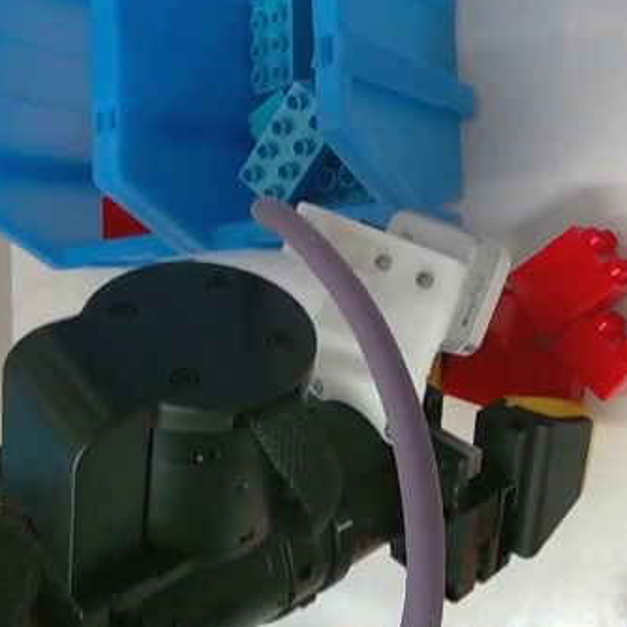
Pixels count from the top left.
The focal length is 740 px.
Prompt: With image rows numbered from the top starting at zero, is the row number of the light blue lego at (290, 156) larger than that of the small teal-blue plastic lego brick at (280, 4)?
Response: yes

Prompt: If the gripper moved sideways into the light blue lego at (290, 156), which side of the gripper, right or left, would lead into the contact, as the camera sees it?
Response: left

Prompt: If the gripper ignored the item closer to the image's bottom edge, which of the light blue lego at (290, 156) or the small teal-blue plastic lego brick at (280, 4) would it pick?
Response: the small teal-blue plastic lego brick

